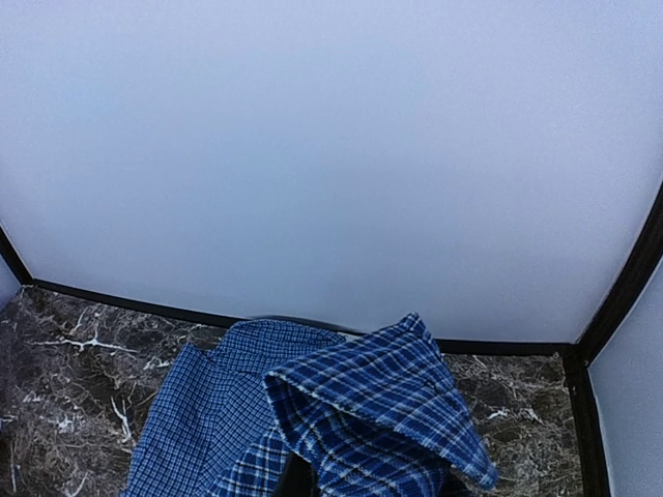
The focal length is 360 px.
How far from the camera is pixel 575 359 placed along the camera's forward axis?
1.428 feet

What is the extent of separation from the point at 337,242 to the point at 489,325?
255 mm

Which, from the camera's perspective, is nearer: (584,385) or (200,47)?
(200,47)

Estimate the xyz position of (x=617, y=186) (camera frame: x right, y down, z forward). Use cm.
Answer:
(32.9, -6.9, 29.5)

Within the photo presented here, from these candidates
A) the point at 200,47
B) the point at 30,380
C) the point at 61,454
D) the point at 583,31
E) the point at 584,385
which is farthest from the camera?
the point at 30,380

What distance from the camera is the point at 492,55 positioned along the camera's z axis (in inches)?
10.11

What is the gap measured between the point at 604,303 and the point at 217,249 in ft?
1.840

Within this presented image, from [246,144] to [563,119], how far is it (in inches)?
12.96

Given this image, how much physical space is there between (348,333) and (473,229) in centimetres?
24.7

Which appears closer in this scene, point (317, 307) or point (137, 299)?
point (317, 307)

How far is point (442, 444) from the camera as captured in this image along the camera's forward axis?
0.244 ft

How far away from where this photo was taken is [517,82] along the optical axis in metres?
0.266

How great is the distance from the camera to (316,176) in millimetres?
375

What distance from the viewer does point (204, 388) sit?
0.429 m

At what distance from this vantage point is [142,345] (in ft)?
1.665

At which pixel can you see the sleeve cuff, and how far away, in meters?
[383,414], 0.077 meters

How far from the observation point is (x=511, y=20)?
0.232 meters

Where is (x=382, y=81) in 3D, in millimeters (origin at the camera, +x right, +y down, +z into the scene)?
(56, -153, 297)
